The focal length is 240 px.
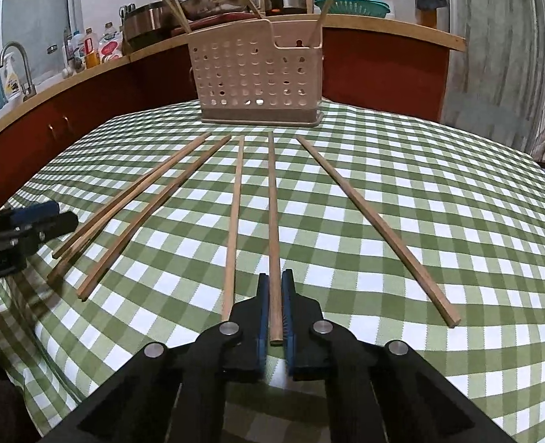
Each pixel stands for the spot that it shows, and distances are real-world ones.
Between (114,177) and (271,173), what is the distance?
197 millimetres

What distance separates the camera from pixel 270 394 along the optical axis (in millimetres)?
88

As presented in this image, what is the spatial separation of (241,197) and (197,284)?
84 mm

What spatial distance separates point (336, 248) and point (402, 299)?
0.05 m

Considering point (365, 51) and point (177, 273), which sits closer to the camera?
point (177, 273)

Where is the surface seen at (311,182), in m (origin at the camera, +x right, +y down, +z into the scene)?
(0.033, -0.033, 0.202)

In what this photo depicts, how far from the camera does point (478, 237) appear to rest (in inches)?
5.46

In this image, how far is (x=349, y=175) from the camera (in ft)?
0.68

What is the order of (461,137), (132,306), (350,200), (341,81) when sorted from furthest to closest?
(341,81), (461,137), (350,200), (132,306)

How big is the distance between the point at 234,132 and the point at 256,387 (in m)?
0.29

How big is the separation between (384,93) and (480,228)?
53.1cm

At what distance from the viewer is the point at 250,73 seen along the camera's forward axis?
26.7cm

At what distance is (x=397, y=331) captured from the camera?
0.334 ft

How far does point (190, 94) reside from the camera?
0.74 m

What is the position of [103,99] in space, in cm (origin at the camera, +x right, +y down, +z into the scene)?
(-63.2, -45.6, 66.1)

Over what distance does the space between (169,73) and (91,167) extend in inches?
24.48

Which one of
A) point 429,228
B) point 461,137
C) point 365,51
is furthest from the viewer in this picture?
point 365,51

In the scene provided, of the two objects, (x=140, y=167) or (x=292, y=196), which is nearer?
(x=292, y=196)

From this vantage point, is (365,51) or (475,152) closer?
(475,152)

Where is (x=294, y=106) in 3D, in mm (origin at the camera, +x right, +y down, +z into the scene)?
(28, -147, 284)

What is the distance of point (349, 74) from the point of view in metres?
0.53

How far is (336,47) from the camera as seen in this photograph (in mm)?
493

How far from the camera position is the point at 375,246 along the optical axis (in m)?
0.14
